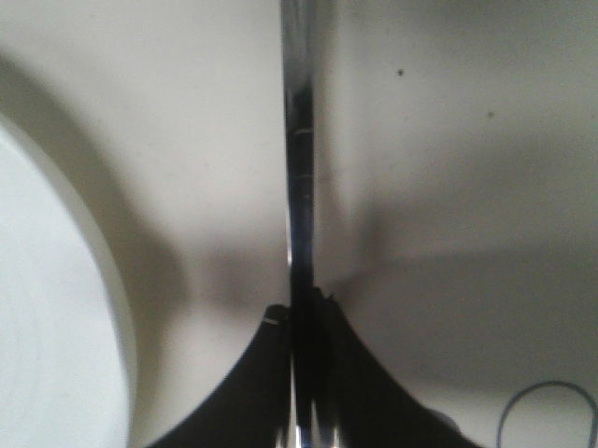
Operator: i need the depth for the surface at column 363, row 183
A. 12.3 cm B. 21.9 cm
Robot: A.
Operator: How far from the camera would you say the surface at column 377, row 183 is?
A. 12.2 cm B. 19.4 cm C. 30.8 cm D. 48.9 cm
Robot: A.
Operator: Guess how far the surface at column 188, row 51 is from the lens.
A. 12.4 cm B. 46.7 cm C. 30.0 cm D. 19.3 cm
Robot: A.
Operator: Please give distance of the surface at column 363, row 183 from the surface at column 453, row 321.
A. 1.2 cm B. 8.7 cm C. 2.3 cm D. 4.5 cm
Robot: D.
